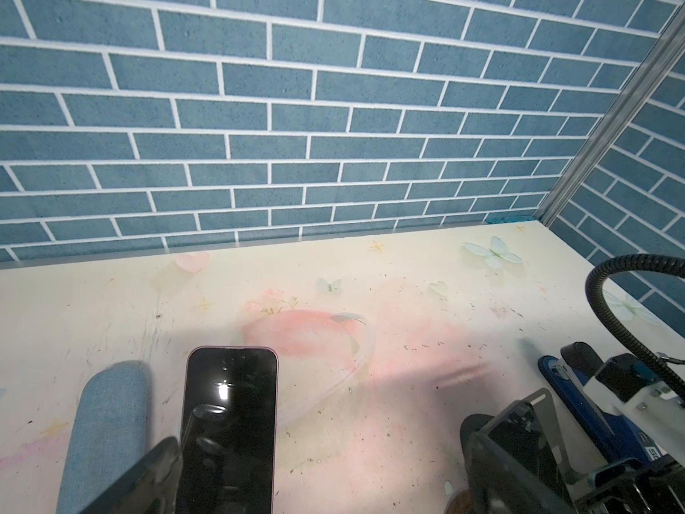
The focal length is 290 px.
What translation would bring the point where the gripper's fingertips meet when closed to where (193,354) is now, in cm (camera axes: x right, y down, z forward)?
(-10.9, 1.3, 12.4)

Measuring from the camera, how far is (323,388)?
13.69 inches

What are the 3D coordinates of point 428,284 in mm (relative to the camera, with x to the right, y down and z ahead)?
(149, 49, 520)

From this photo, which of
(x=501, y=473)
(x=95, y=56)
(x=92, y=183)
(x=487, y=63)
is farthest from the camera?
(x=487, y=63)

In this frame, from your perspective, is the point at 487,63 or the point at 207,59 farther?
the point at 487,63

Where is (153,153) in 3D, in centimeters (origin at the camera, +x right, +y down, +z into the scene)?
(-27.0, -13.6, 40.0)

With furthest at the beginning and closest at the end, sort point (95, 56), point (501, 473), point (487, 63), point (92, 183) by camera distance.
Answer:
point (487, 63)
point (92, 183)
point (95, 56)
point (501, 473)

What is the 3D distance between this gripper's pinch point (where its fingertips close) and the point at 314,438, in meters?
0.253

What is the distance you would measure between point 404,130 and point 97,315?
535 mm

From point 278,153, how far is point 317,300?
227 millimetres

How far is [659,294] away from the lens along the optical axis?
1.987ft

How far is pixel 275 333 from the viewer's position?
1.282 feet

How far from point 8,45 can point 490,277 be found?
0.723 meters

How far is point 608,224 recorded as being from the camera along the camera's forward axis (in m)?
0.676

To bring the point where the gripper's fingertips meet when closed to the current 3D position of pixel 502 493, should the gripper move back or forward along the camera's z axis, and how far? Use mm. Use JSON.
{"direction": "back", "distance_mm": 17}

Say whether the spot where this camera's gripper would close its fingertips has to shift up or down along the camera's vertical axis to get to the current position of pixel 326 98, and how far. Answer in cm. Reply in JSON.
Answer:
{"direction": "up", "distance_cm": 27.2}

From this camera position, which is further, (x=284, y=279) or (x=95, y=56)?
(x=284, y=279)

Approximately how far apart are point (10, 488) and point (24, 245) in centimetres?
34.2

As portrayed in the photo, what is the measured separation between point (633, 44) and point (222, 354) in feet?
2.599

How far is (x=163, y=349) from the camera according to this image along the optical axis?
34.5 cm

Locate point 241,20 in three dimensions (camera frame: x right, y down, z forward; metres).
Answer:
(-0.121, -0.257, 0.351)

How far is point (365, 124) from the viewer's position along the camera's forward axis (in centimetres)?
48.4

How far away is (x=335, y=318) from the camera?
0.427m

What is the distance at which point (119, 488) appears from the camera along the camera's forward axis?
0.204 ft

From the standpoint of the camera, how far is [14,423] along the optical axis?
0.259 m

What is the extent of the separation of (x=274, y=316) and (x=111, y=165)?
11.93 inches

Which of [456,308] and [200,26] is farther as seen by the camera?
[456,308]
